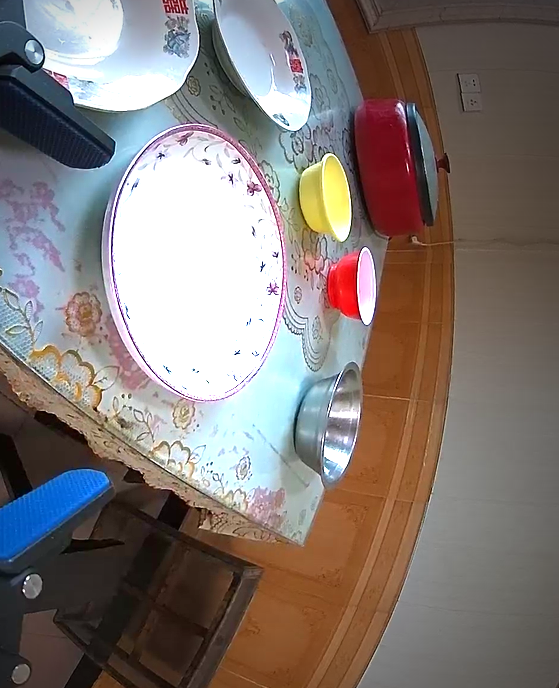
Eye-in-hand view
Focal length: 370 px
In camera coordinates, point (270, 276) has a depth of 0.358 meters.
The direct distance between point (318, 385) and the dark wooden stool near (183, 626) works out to 1.199 meters.
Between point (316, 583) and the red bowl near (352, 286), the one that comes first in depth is the red bowl near (352, 286).
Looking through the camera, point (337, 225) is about 0.499 meters away.
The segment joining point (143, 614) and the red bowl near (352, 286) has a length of 1.426 meters.
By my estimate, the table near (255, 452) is 0.397 meters from the camera.
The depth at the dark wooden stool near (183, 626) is 1.041 meters.
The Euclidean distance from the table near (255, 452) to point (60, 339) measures 0.265 meters.
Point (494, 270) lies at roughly 1.606 meters from the camera.
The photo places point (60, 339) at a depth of 0.184 meters.
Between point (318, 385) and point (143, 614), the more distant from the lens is point (143, 614).
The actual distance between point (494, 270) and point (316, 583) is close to 1.588 meters.
